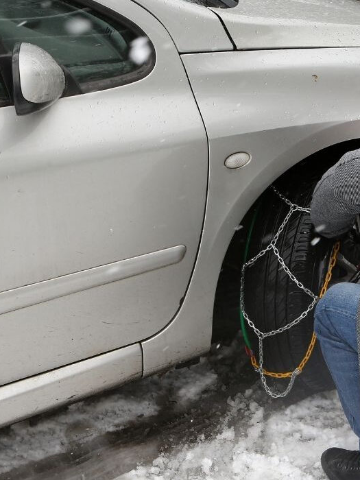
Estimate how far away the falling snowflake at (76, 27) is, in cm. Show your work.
Opposite edges: (64, 25), (91, 25)
Physical size ≈ 7.1 cm
Apparent size = 91 − 64 = 27 px
Focal length ≈ 710 px
Depth = focal length × physical size / apparent size = 710 × 7.1 / 27 = 186.7 cm
